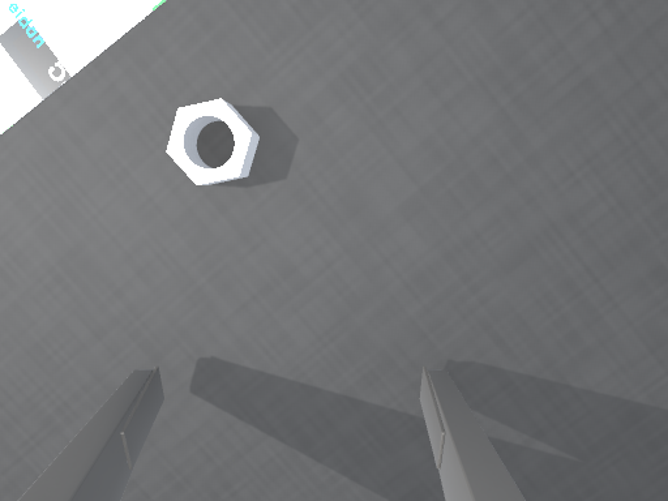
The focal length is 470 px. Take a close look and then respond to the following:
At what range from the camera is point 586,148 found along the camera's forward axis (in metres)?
0.124

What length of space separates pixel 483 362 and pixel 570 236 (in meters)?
0.042

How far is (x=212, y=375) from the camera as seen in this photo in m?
0.137

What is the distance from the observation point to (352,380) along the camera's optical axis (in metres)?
0.136

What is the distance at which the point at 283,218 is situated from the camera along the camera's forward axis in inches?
5.10

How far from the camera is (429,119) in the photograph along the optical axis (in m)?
0.124

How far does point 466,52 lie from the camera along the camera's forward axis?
0.121 meters

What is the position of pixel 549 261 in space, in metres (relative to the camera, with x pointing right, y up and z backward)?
(0.059, -0.003, -0.128)

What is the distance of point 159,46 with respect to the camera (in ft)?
0.408

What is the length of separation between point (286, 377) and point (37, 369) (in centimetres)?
7.4

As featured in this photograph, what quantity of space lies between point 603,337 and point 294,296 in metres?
0.087

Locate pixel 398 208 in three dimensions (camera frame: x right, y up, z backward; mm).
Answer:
(18, 12, -128)

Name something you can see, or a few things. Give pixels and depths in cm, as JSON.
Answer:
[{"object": "nut", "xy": [191, 132], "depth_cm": 12.1}]

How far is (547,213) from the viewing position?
126 millimetres

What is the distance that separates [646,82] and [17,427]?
0.660 feet
